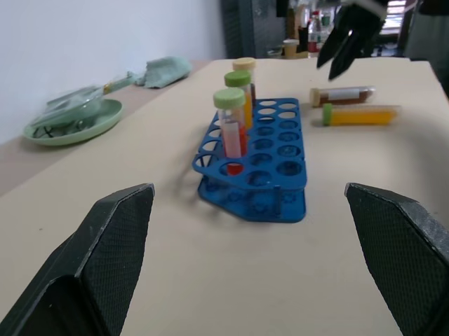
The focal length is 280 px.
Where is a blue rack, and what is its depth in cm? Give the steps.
Pixel: (264, 181)
Edges: (192, 165), (304, 159)
Apparent size = sqrt((304 - 192)^2 + (165 - 159)^2) = 112 px
Real size: about 12.5 cm
Distance from the camera = focal length * real size / apparent size = 280 * 12.5 / 112 = 31.2 cm
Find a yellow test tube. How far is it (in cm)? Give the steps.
Pixel: (354, 115)
Edges: (323, 114), (396, 114)
Apparent size = 396 - 323 = 73 px
Real size: about 11.0 cm
Distance from the camera = focal length * real size / apparent size = 280 * 11.0 / 73 = 42.2 cm
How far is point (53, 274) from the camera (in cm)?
5.5
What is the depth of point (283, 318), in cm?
20.3
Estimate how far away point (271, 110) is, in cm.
43.8
